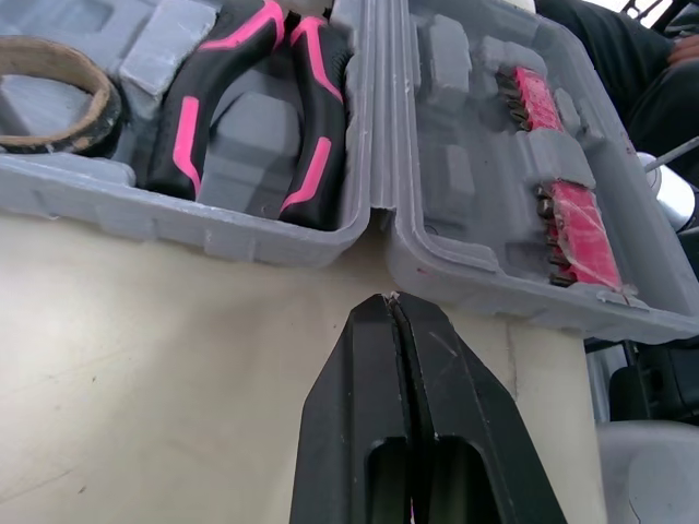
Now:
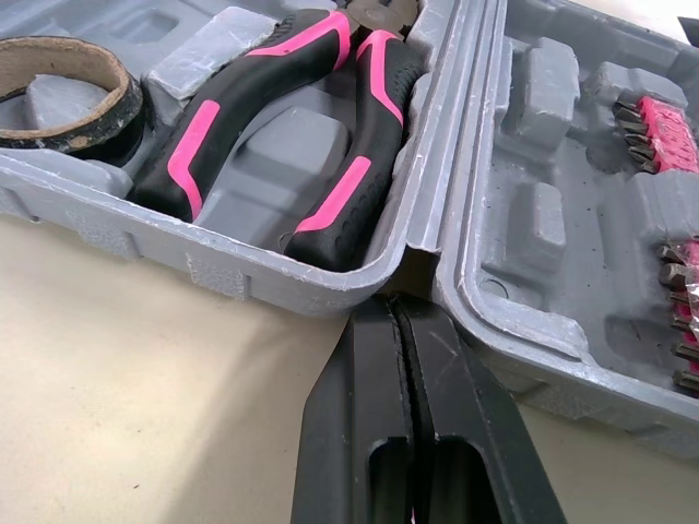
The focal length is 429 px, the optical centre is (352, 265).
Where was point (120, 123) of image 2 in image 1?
moved
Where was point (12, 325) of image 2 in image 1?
out of view
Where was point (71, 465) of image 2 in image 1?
out of view
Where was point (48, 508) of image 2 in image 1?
out of view
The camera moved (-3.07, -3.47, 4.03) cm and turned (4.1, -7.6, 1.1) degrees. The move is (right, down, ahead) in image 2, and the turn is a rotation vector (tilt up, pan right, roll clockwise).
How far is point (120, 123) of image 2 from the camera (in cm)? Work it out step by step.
Match in image 1: it moved, so can't triangulate
Depth by eye ≈ 10.0 cm
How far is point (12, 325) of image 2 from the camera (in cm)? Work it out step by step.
Match in image 1: out of view, so can't triangulate
Depth by eye ≈ 8.3 cm
